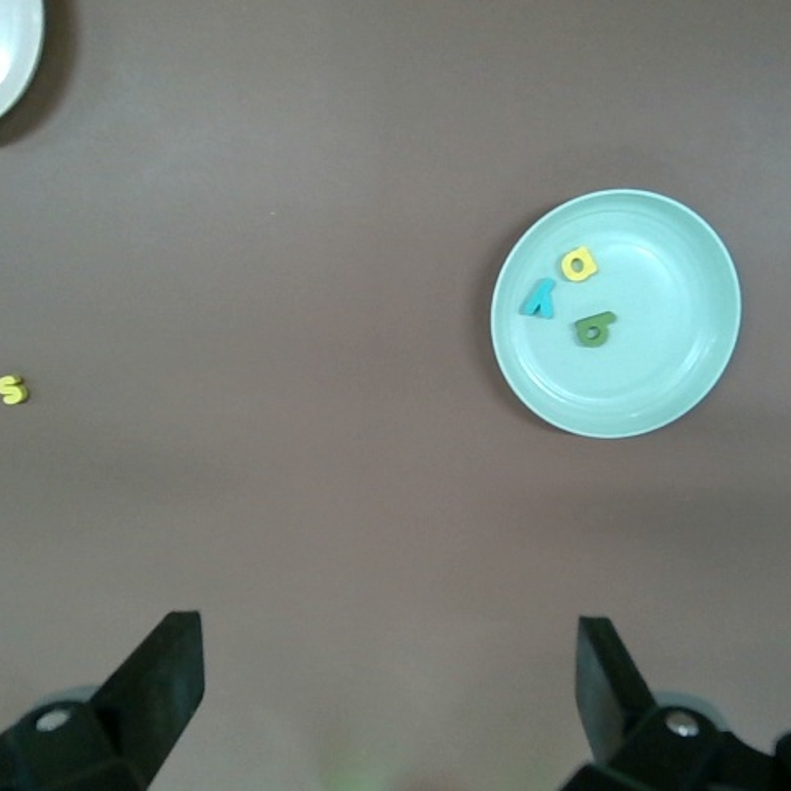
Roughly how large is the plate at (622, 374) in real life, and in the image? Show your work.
Real span ≈ 19.7 cm
Edge pixels: (491, 313), (740, 313)
Span in the image = 740 - 491 = 249 px
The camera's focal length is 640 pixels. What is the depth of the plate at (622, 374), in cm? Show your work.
Distance = focal length * real span / span in the image = 640 * 19.7 / 249 = 50.6 cm
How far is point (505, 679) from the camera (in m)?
0.620
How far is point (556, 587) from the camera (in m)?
0.594
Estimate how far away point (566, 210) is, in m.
0.496
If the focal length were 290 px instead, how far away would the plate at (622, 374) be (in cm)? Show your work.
Distance = focal length * real span / span in the image = 290 * 19.7 / 249 = 22.9 cm
